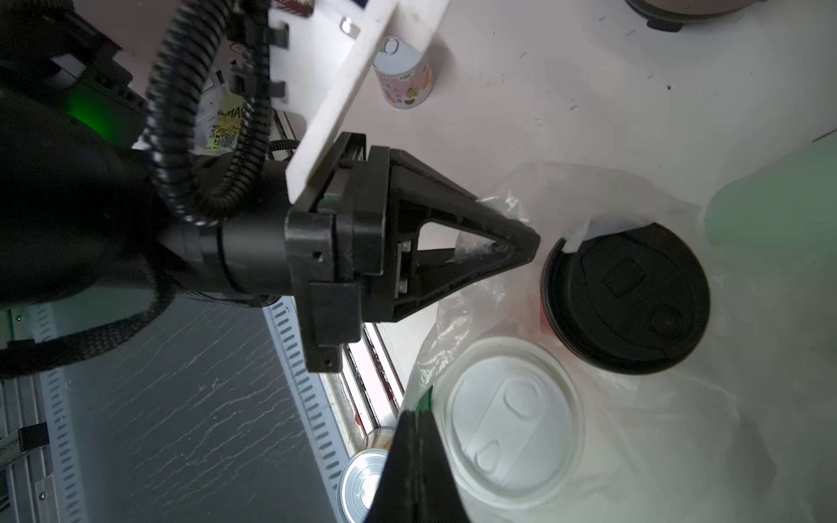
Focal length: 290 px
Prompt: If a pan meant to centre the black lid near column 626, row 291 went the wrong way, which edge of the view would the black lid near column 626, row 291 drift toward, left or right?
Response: right

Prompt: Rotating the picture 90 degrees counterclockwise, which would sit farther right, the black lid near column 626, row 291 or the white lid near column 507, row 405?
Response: the white lid

